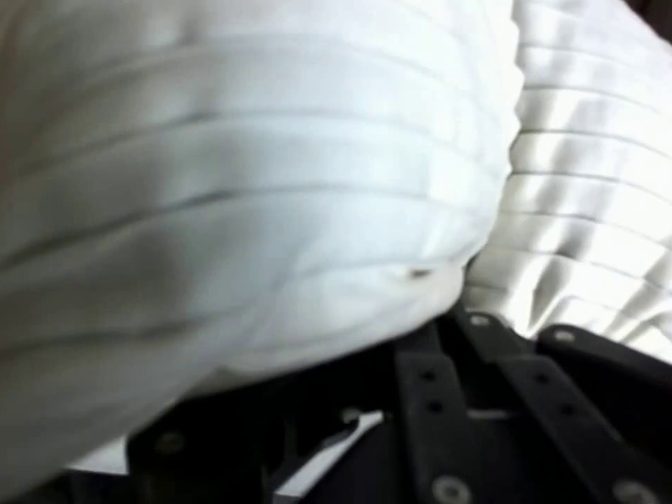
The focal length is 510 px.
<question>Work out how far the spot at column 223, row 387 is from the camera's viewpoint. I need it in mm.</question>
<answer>96 millimeters.</answer>
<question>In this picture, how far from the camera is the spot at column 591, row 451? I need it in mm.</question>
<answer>78 millimeters.</answer>
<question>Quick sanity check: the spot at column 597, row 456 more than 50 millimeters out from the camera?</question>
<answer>Yes.</answer>
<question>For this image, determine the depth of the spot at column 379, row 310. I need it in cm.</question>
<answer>10.7 centimeters.</answer>
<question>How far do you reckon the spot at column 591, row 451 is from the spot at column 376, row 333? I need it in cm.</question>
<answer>4.5 centimeters.</answer>
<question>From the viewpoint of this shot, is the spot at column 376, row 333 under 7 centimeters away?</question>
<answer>No.</answer>
